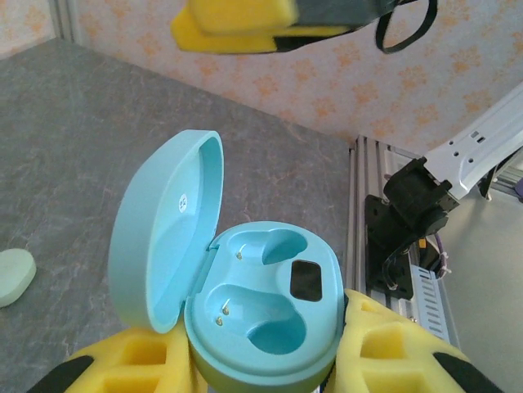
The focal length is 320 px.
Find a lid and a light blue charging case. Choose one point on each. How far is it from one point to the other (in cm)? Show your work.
Lid: pixel (166, 223), depth ≈ 8.4 cm
Light blue charging case: pixel (258, 288), depth ≈ 8.2 cm
Offset in the image plane ≈ 2.9 cm
Depth offset = 8.4 − 8.2 = 0.2 cm
Distance = √(offset in the image plane² + depth offset²) = √(2.9² + 0.2²) = 2.9 cm
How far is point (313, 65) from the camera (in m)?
0.678
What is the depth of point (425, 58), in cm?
62.1
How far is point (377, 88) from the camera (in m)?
0.679
